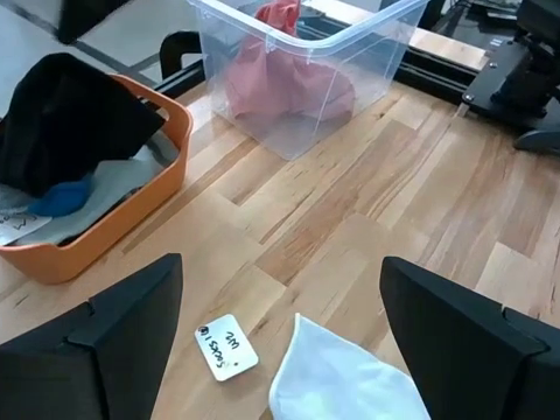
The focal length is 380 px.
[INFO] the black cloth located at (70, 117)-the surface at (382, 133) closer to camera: The black cloth located at (70, 117).
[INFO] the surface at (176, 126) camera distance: 369 mm.
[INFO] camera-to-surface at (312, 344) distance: 300 mm.
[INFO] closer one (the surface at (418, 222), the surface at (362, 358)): The surface at (362, 358).
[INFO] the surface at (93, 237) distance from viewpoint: 301 mm.
